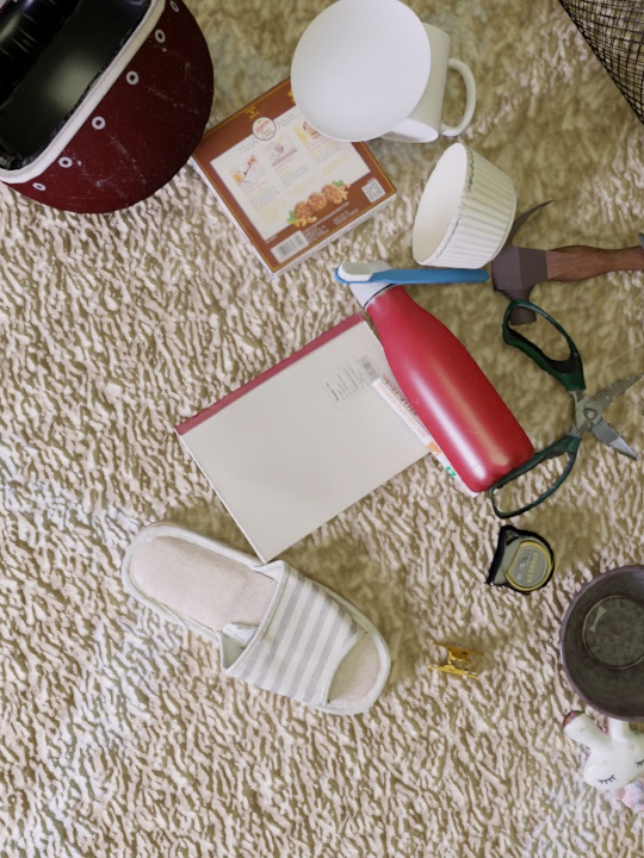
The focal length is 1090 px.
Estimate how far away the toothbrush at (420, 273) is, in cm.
101.6
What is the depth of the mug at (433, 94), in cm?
102.9
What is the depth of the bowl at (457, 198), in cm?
101.4
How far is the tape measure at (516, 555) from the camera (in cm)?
105.0
